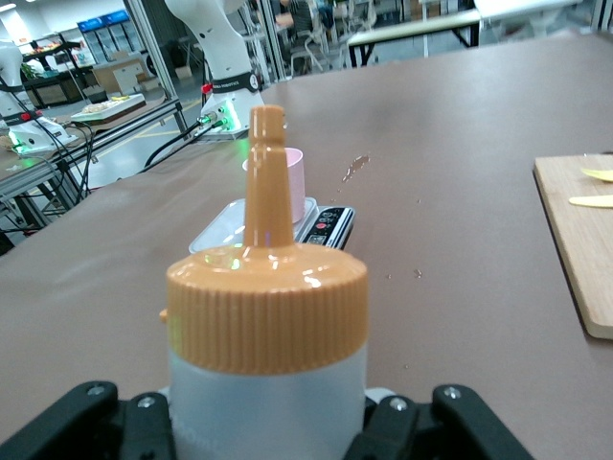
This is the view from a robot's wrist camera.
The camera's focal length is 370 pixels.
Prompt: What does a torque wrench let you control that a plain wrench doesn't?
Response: How tightly a fastener is turned

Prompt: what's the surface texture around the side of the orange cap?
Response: It has fine vertical ridges all the way around the side.

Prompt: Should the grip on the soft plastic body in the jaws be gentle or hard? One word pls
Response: Gentle

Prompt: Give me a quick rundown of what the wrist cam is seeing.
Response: The black gripper is at the bottom of the frame with a translucent, orange-capped bottle between its jaws, over a brown tabletop. Behind it are a pink cup, a clear plastic container and a silver and black device, with a wooden board off to the right. White robot arms and workshop furniture fill the background.

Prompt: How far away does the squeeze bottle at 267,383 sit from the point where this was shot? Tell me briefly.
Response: Somewhere near 7.5 centimeters.

